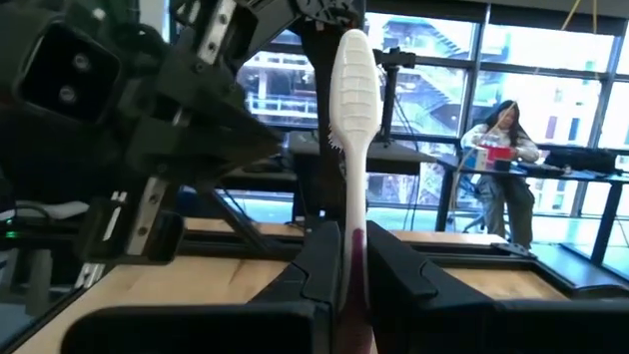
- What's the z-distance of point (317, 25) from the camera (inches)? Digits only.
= 16.2
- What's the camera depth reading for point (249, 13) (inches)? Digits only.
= 8.8
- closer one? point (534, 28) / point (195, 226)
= point (195, 226)
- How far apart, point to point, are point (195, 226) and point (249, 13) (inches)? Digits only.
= 20.4
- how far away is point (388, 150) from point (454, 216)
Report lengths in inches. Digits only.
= 80.6
